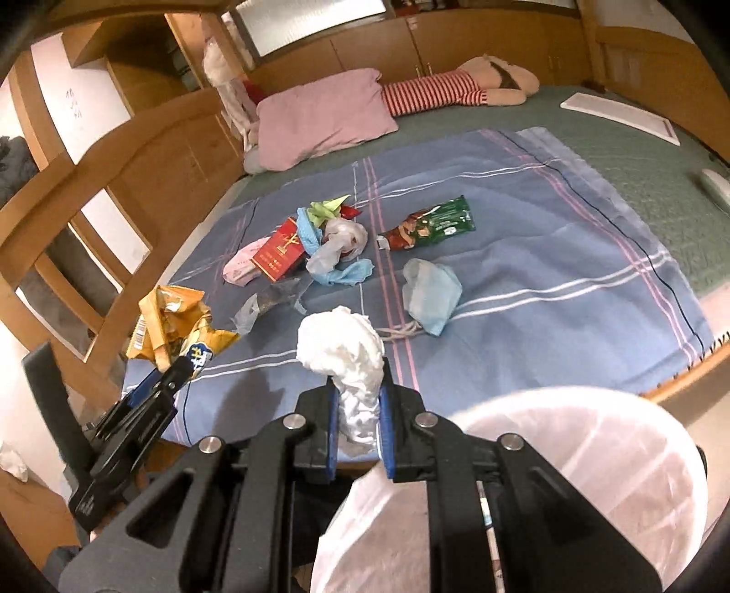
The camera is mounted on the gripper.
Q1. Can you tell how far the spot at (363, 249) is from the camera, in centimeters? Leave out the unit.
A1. 40.6

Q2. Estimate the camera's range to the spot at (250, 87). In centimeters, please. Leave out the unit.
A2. 102.9

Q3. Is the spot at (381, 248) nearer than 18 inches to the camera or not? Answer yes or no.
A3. Yes.

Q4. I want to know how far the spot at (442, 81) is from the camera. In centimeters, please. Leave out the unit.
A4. 83.0

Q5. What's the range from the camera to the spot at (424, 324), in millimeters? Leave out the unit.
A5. 284

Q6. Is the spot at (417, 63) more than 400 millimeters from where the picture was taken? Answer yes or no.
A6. Yes.

